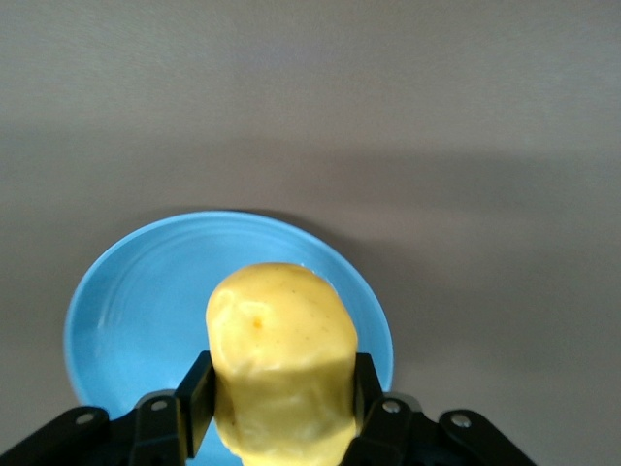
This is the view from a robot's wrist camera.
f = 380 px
- what depth is the point at (70, 336) at
Reply in plain English.
- It's about 22.4 centimetres away.
- Distance from the point at (537, 410) to the point at (416, 160)? Reply in plain English.
- About 20.2 centimetres.
- Depth reading at the point at (153, 326)? Reply in plain English.
- Depth: 24.3 centimetres.
- how far the point at (153, 326) from the point at (601, 173)
Reply in plain English.
- ~28.7 centimetres
